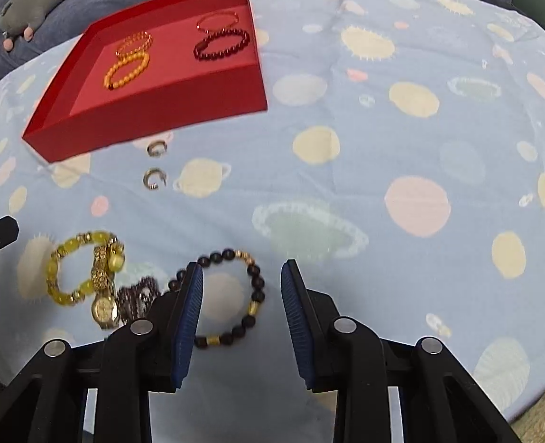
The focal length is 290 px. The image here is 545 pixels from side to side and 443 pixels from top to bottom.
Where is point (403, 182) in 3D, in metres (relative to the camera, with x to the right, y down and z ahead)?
(0.092, -0.025, 0.189)

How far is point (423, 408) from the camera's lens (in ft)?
0.180

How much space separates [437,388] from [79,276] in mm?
229

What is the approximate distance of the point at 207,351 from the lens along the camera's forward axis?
159 mm

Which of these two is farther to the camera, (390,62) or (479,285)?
(390,62)

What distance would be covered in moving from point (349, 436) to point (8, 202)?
1.219 ft

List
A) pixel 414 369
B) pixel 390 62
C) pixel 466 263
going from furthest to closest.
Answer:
pixel 390 62, pixel 466 263, pixel 414 369

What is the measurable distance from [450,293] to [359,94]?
0.172 m

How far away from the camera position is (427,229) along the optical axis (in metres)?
0.173

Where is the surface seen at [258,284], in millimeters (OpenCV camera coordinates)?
(-8, 37, 171)

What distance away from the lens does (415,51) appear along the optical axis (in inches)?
9.85

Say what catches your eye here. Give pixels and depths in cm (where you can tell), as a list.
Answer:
- gold watch (105, 288): 18.0 cm
- small purple bead strand (137, 297)
- dark bead bracelet (239, 297)

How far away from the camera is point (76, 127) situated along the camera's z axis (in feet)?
0.687

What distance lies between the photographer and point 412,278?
0.161 meters

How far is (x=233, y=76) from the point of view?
0.194 metres

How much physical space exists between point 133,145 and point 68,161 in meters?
0.083

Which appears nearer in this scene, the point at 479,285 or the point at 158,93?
the point at 479,285

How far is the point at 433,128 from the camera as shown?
0.205 meters
